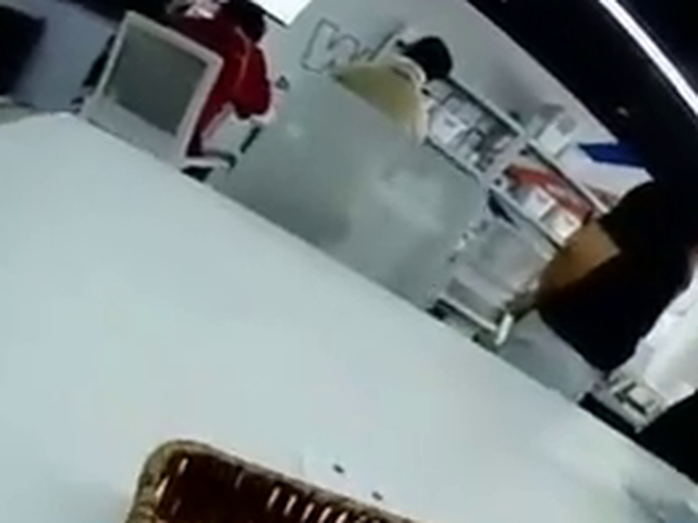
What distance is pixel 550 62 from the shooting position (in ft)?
13.947

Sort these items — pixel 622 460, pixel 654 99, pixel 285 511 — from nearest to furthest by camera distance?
pixel 285 511, pixel 622 460, pixel 654 99

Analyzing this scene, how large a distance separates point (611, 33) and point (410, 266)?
3821 millimetres

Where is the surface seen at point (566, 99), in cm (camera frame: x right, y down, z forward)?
(169.8, -146.0, 442.4)

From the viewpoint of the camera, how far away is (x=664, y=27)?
9.828 ft

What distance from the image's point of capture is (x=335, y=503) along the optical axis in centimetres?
25.1

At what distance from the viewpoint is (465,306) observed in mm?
2752

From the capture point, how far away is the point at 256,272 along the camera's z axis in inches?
25.83

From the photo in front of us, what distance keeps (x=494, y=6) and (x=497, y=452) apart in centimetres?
445.6

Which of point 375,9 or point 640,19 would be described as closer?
point 640,19

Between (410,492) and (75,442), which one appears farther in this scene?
(410,492)

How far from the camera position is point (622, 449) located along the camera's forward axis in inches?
38.37

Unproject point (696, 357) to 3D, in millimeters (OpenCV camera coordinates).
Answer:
(3624, 875, 5027)

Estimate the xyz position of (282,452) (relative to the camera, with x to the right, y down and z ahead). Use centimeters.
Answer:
(-4.8, 12.2, 36.0)

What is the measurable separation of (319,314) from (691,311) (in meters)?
5.775

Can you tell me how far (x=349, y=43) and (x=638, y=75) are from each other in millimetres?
2289

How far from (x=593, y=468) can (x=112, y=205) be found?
747mm

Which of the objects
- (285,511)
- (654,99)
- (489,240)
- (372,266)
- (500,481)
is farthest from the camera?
(654,99)

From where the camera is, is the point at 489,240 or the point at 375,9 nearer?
the point at 489,240

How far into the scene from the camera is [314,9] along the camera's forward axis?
168.01 inches

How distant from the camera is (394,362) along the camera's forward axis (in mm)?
646

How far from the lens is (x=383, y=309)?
2.729 ft

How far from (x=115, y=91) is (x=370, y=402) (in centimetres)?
154.1
